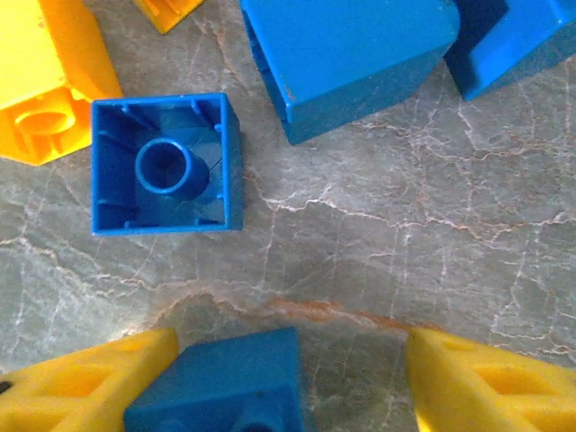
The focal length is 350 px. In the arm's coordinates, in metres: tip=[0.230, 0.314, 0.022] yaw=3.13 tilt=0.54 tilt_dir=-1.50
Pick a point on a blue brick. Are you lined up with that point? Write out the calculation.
Blue brick: at (220, 382)
Going straight down, the gripper lands at: (293, 345)
Error right in the picture ≈ -0.012 m
Error up in the picture ≈ 0.000 m
Picture right, in the arm's axes = (cos(yaw), sin(yaw)) = (cos(3.13), sin(3.13)) = (-1.000, 0.012)
Picture up, in the arm's axes = (-sin(yaw), cos(yaw)) = (-0.012, -1.000)
Move = error right × picture right + error up × picture up = -0.012 × (-1.000, 0.012) + 0.000 × (-0.012, -1.000) = (0.012, 0.000) m
Goal = tip + move = (0.230, 0.314) + (0.012, 0.000) = (0.242, 0.314) m
Distance to move = √(0.012² + 0.000²) = 0.012 m
Lined up (within 0.02 m)? 0.012 < 0.02, so yes
